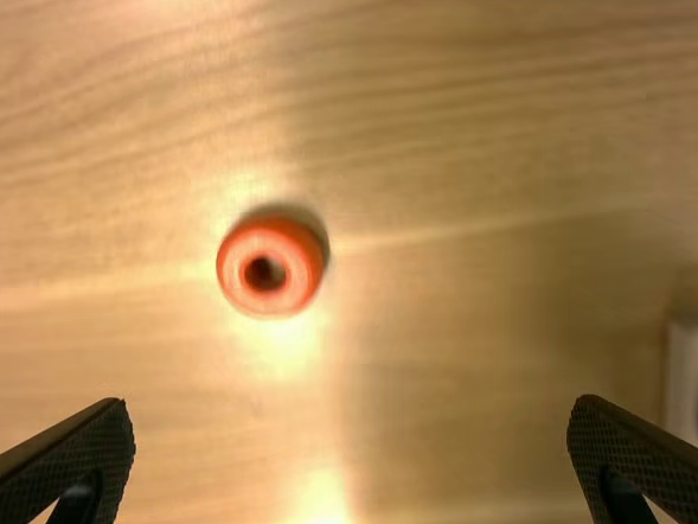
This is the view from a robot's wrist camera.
The range from the camera to the spot at pixel (24, 21) is 17.0cm.
The range from the camera to the spot at pixel (71, 30) is 17.1cm.
The range from the camera to the spot at pixel (253, 288) is 18.6cm.
The range from the camera to the spot at pixel (275, 468) is 24.2cm.
The range from the camera to the spot at pixel (68, 434) is 6.9cm.
The range from the camera to the spot at pixel (136, 430) is 23.6cm.
The photo places the spot at pixel (339, 237) at a depth of 19.6cm.
The distance separating the spot at pixel (68, 434) and the spot at pixel (24, 21) is roughly 17.2cm.
